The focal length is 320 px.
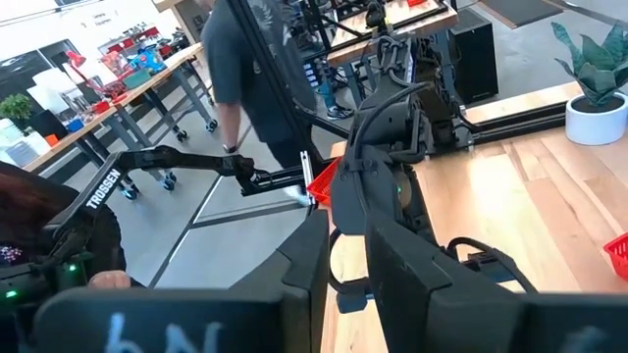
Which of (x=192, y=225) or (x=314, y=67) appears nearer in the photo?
(x=314, y=67)

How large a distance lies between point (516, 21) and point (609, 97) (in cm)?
376.7

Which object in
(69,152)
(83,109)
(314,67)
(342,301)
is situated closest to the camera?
(342,301)

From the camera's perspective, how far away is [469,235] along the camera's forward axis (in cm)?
60.8

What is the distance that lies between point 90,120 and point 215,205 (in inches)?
51.60

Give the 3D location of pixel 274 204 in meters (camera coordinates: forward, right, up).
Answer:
(2.684, -0.333, -0.236)

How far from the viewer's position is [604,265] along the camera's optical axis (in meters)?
0.474

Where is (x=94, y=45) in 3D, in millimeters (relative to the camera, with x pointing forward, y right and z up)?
(3951, -2751, 1643)

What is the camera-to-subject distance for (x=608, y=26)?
2713 millimetres

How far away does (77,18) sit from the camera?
12.583ft

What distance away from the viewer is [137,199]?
3890 millimetres

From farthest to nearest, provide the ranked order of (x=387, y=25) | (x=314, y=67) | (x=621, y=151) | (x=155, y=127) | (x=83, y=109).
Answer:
(x=155, y=127) > (x=83, y=109) > (x=314, y=67) > (x=387, y=25) > (x=621, y=151)

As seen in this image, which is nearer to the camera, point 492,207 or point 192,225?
point 492,207

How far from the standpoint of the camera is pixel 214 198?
3207mm

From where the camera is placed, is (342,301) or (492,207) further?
(492,207)

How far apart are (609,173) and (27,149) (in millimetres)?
3197

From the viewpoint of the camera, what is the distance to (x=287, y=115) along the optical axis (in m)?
0.852

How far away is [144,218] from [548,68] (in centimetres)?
406.9

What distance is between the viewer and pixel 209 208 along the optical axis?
121.24 inches

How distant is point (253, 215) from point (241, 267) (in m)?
0.567

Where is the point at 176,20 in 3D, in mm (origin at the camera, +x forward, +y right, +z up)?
(4719, -2059, 2339)

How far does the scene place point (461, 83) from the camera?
2.546 metres

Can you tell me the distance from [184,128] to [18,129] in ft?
8.862
